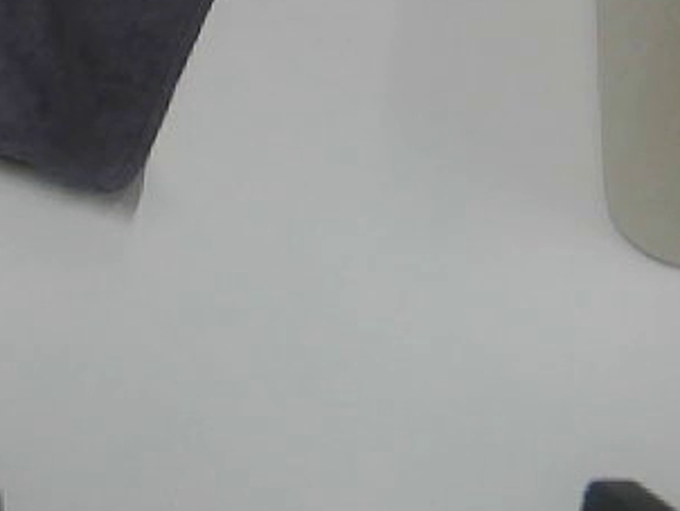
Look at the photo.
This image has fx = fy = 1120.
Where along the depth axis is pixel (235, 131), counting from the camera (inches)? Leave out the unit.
17.8

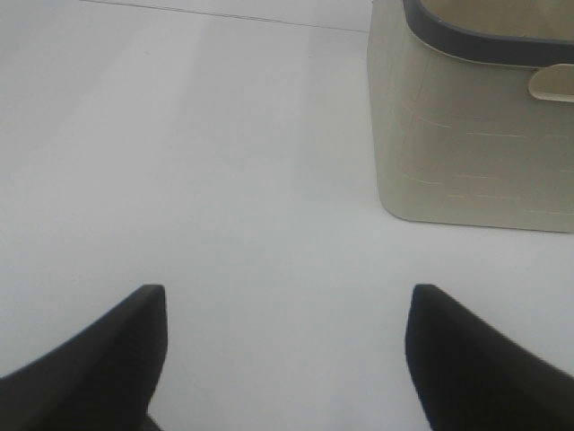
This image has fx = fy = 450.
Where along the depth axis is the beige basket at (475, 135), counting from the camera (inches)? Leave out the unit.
13.2

